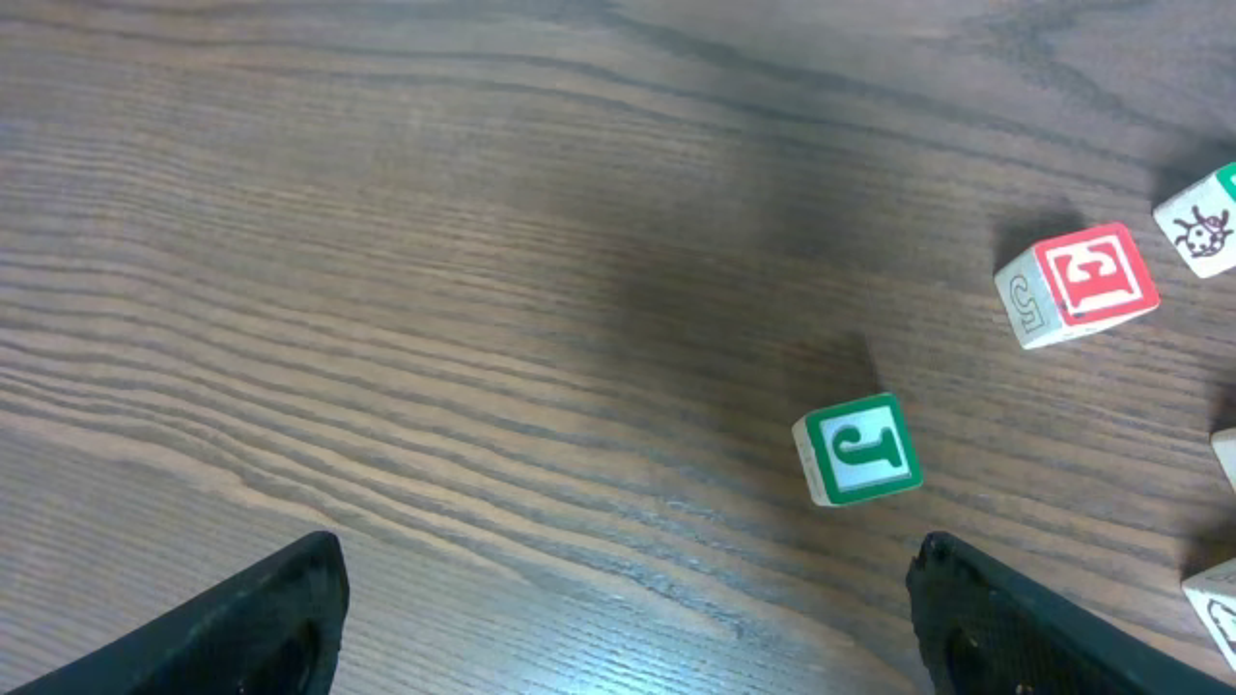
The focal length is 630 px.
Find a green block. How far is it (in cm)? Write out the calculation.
Pixel: (852, 435)
Endpoints: (845, 405), (869, 498)
Size in pixels = √((869 - 845)² + (498 - 405)²) = 96 px
Physical size ≈ 2.9 cm
Depth = focal length × physical size / size in pixels = 630 × 2.9 / 96 = 19.0 cm
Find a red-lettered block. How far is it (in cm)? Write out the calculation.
Pixel: (1074, 286)
Endpoints: (1056, 237), (1093, 331)
Size in pixels = √((1093 - 1056)² + (331 - 237)²) = 101 px
Physical size ≈ 3.2 cm
Depth = focal length × physical size / size in pixels = 630 × 3.2 / 101 = 20.0 cm
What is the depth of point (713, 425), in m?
0.233
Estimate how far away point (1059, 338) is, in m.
0.211
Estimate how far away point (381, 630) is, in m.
0.232
